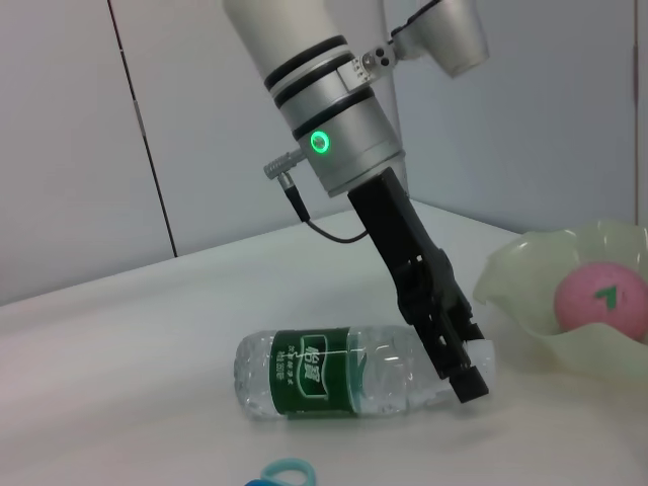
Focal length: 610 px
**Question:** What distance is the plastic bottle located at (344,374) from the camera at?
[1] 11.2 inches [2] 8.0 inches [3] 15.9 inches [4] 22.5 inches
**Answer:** [3]

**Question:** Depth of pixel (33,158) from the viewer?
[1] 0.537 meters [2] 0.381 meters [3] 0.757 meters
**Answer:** [3]

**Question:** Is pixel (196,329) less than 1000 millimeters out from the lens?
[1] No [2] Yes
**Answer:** [2]

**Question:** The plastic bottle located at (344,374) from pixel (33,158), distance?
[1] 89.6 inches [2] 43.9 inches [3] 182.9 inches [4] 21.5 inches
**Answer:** [4]

